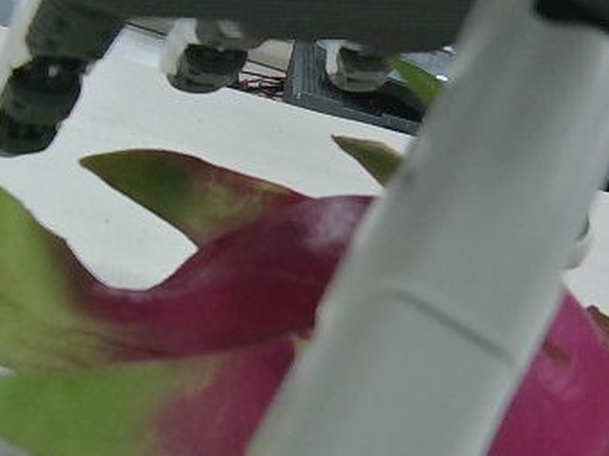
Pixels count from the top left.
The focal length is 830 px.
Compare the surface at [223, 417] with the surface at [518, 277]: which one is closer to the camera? Looks like the surface at [518, 277].
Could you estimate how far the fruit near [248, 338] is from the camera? 16cm, roughly.
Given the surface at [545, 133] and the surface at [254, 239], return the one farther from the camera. The surface at [254, 239].
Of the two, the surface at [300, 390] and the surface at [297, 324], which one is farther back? The surface at [297, 324], by depth.
